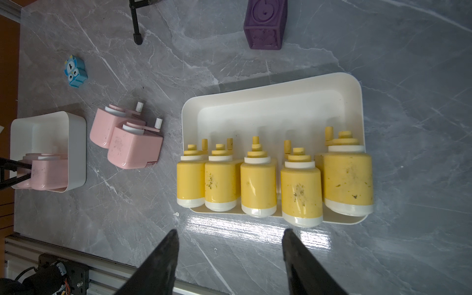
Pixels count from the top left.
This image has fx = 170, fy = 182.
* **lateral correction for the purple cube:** right
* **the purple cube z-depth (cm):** 24.1
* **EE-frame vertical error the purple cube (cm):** 13.9 up
